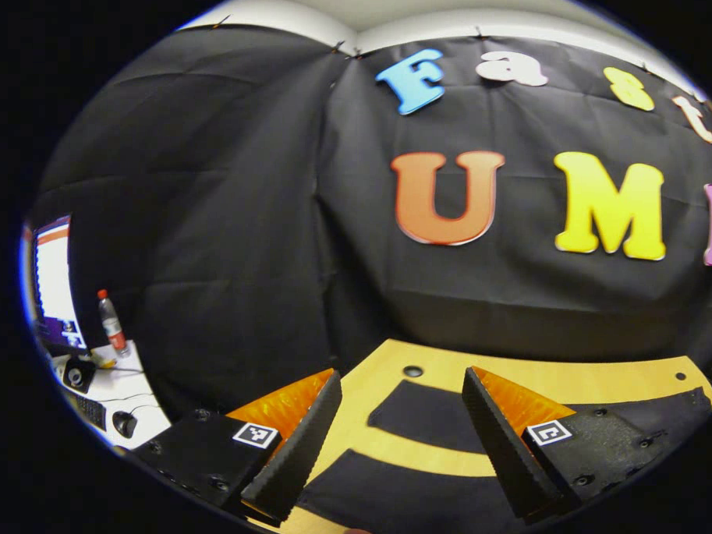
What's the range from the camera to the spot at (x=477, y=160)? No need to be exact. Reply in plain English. Looks like 57 cm.
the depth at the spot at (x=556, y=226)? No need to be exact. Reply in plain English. The spot at (x=556, y=226) sits about 47 cm away.
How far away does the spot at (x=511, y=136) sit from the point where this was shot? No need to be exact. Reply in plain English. 51 cm from the camera.
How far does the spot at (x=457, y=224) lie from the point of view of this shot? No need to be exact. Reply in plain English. Depth: 62 cm.
